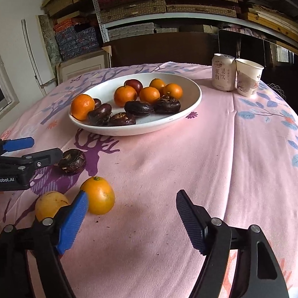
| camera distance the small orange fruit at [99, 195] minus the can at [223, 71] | -16.0 cm. |
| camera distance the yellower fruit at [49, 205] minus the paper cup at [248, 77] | -13.7 cm. |
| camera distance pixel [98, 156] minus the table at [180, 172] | 3.3 cm. |
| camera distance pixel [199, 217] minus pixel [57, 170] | -11.1 cm. |
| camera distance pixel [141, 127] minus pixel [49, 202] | 6.3 cm. |
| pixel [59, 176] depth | 17.8 cm. |
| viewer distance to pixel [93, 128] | 18.6 cm. |
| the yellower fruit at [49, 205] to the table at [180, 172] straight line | 14.6 cm. |
